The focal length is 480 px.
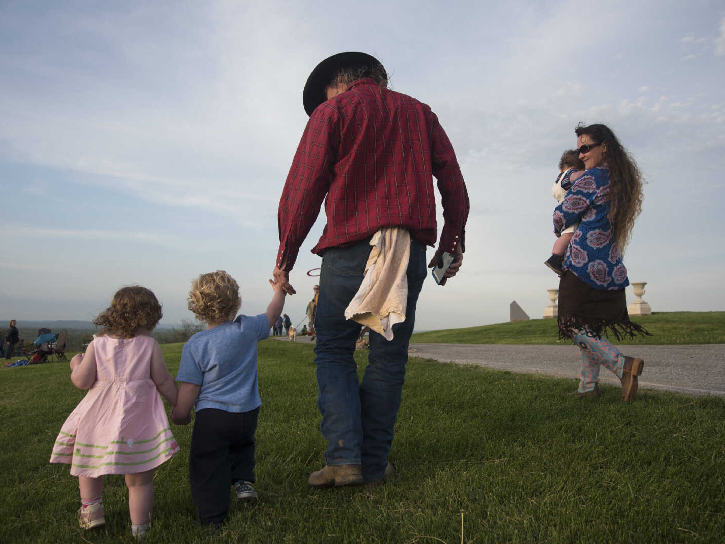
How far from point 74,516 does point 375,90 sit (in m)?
2.58

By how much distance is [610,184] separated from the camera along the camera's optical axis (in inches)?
147

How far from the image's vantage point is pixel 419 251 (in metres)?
2.56

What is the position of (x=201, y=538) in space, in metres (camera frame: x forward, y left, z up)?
(1.94, 0.65, -1.07)

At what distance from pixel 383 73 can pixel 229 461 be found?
88.1 inches

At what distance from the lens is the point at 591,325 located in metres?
3.72

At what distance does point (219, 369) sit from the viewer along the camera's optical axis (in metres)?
2.23

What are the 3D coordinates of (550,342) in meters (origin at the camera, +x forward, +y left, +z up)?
(13.32, -5.26, -1.96)

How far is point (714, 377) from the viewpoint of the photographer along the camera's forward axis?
4928mm

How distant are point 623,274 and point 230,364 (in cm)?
309

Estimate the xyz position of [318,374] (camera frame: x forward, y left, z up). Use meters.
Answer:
(2.55, 0.23, -0.54)

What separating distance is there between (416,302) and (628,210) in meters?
2.23

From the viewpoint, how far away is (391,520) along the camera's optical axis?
1976 millimetres

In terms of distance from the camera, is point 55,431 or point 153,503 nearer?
point 153,503

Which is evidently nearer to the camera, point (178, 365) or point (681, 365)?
point (681, 365)

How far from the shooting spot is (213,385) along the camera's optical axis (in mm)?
2223

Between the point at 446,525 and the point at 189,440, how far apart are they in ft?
7.12

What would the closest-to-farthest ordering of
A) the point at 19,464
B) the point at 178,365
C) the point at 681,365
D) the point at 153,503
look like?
the point at 153,503, the point at 19,464, the point at 681,365, the point at 178,365

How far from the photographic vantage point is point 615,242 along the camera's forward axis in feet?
12.4

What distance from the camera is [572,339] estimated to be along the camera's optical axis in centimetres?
389

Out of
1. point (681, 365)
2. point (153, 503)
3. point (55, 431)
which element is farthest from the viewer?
point (681, 365)

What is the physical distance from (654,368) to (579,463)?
4234 mm

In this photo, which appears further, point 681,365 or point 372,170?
point 681,365
